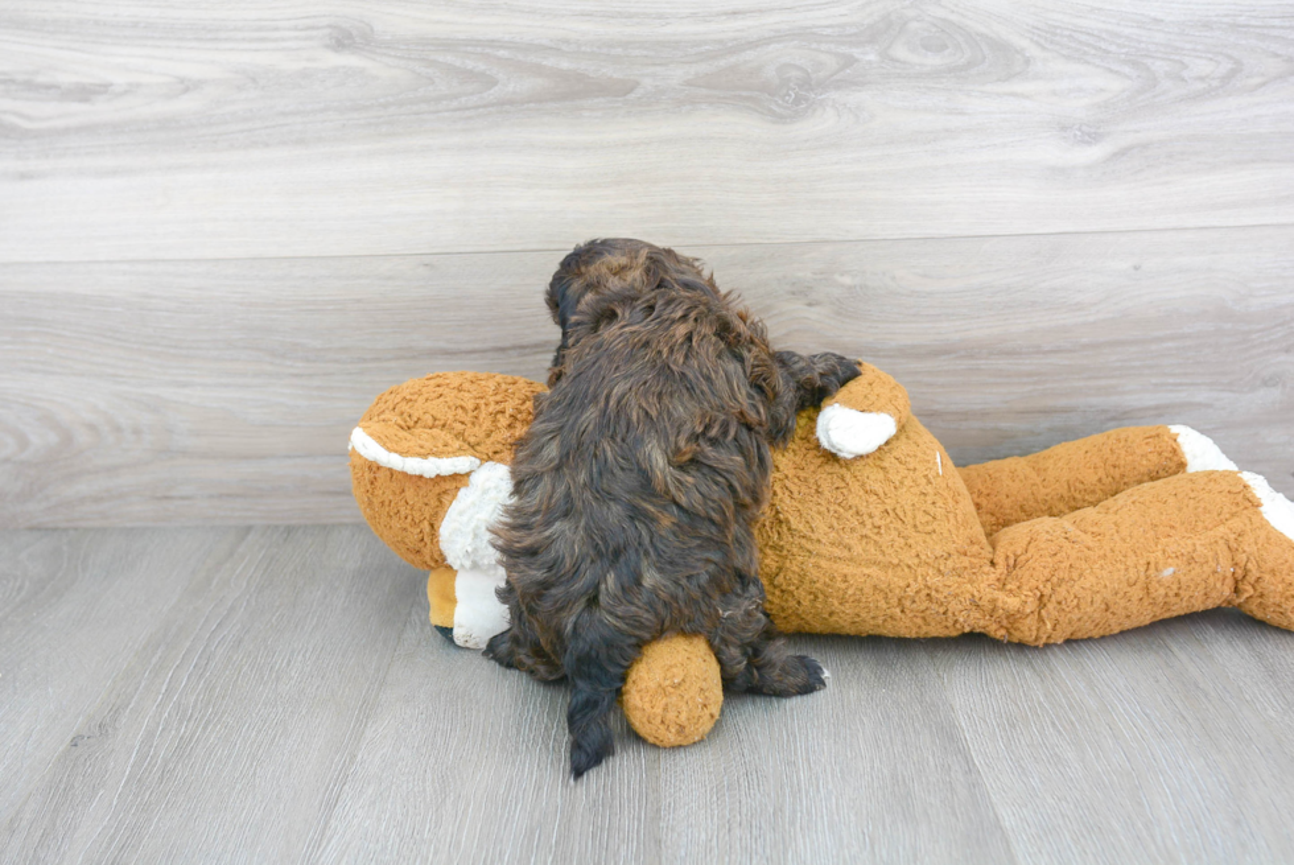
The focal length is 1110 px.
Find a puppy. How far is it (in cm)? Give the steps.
Position in the image: (648, 482)
Edges: (597, 763), (676, 256)
Apparent span = √((676 − 597)² + (763 − 256)²) = 513 px
Physical span ≈ 26.0 cm
Distance = focal length × physical span ÷ apparent span = 1110 × 26.0 ÷ 513 = 56.3 cm
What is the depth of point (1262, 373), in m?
0.760
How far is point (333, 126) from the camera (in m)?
0.718
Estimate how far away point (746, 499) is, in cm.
57.3
